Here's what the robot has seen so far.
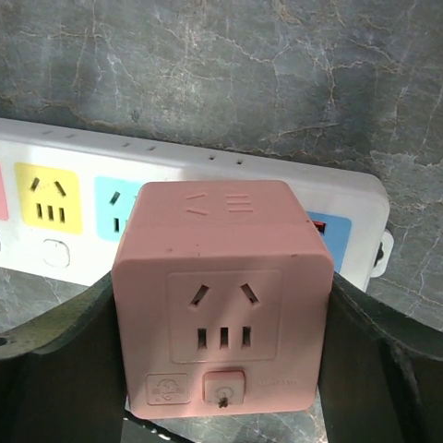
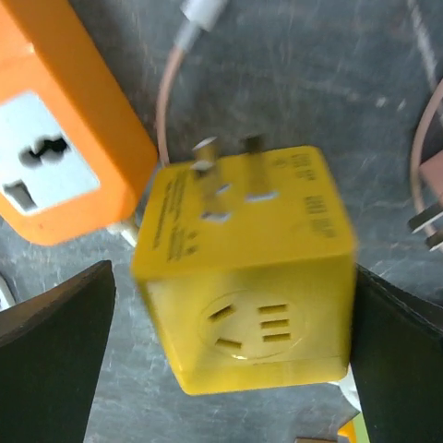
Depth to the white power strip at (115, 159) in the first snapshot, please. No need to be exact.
~179 mm
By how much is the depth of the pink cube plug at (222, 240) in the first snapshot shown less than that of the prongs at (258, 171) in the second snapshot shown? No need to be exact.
27 mm
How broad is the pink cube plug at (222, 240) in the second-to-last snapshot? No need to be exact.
~57 mm
